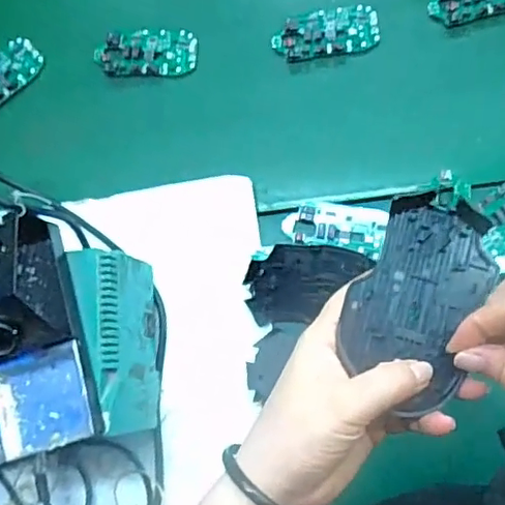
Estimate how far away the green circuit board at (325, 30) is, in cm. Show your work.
Endpoints: (270, 41), (379, 26)
Actual size ≈ 10.4 cm
Size in pixels = √((379 - 270)² + (41 - 26)²) = 110 px
Focal length ≈ 590 px
Distance from the camera = focal length × actual size / size in pixels = 590 × 10.4 / 110 = 55.8 cm
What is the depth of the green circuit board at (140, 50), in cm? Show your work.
Endpoints: (94, 53), (197, 53)
Actual size ≈ 9.9 cm
Size in pixels = 197 - 94 = 103 px
Distance from the camera = focal length × actual size / size in pixels = 590 × 9.9 / 103 = 56.7 cm
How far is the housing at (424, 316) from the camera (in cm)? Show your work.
Endpoints: (468, 203), (394, 413)
Actual size ≈ 12.0 cm
Size in pixels = √((468 - 394)² + (413 - 203)²) = 223 px
Distance from the camera = focal length × actual size / size in pixels = 590 × 12.0 / 223 = 31.7 cm
